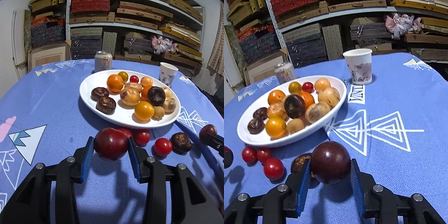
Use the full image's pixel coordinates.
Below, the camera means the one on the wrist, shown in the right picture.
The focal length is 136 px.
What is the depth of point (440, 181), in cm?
11.3
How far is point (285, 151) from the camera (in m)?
0.218
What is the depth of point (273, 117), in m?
0.223
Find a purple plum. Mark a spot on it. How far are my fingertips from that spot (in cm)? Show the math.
Where the fingertips would meet: at (332, 165), depth ≈ 12.9 cm
Purple plum: at (330, 162), depth ≈ 11.0 cm
Forward = object depth - fingertip depth = 11.0 - 12.9 = -1.9 cm
Right of the fingertips ≈ -0.1 cm
Down from the fingertips ≈ -0.8 cm
Straight-line distance = √(forward² + right² + down²) = √((-1.9)² + (-0.1)² + (-0.8)²) = 2.1 cm
